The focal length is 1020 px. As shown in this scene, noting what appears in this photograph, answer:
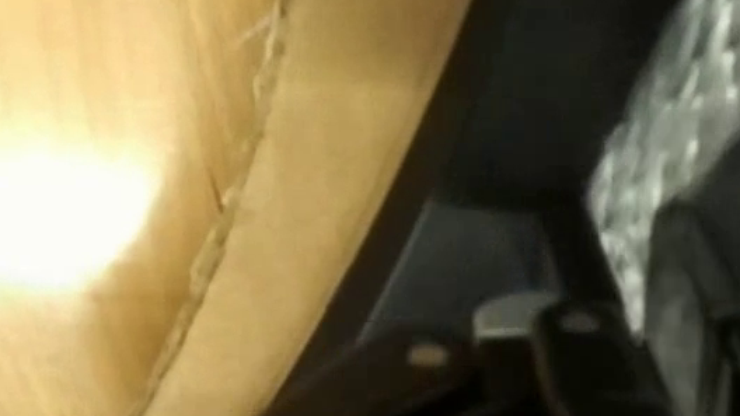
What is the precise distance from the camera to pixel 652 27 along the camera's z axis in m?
0.148

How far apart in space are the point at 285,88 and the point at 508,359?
6.2cm

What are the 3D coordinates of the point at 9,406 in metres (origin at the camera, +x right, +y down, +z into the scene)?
(-0.083, 0.047, 0.250)

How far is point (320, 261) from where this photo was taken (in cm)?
18.0

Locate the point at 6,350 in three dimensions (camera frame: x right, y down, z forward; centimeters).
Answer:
(-8.1, 3.3, 24.2)

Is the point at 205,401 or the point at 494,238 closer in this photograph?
the point at 494,238

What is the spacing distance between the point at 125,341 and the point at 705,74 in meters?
0.152

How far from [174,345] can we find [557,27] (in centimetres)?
9.1

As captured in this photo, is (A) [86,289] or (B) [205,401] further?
(A) [86,289]

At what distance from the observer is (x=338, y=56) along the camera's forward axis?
165mm

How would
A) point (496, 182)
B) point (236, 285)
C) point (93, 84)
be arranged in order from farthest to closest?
point (93, 84) > point (236, 285) > point (496, 182)

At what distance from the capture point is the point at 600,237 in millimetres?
160

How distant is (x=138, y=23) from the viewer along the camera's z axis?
0.698 ft

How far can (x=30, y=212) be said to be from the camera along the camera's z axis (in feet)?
0.748

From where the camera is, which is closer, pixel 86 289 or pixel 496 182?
pixel 496 182

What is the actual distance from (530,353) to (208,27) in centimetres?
11.6

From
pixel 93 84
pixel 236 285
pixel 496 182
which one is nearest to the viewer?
pixel 496 182

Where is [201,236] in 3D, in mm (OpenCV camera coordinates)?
(-37, 6, 235)

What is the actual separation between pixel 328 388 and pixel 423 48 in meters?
0.067

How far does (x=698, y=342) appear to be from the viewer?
13.7 cm

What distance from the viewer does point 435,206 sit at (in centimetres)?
15.9

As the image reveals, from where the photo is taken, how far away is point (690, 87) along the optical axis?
0.149 metres

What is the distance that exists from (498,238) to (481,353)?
0.036 m
